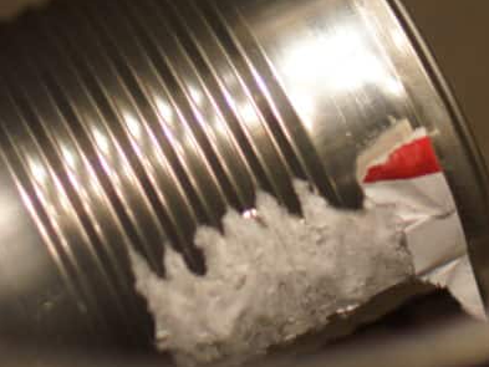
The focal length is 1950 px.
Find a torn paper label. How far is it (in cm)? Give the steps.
Location: (312, 260)
Edge pixels: (157, 327), (453, 202)
Apparent span = √((453 − 157)² + (327 − 202)²) = 321 px
Physical span ≈ 4.9 cm
Distance = focal length × physical span ÷ apparent span = 1950 × 4.9 ÷ 321 = 29.8 cm
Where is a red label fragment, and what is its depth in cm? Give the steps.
Location: (406, 163)
Edge pixels: (361, 181), (433, 152)
Apparent span = √((433 − 361)² + (181 − 152)²) = 78 px
Physical span ≈ 1.2 cm
Distance = focal length × physical span ÷ apparent span = 1950 × 1.2 ÷ 78 = 30.0 cm
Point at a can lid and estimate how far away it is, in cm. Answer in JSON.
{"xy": [414, 77], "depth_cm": 30.2}
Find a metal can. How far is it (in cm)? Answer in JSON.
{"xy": [152, 121], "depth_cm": 30.5}
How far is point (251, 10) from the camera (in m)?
0.31
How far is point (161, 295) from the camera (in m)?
0.30
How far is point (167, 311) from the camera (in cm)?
29.6
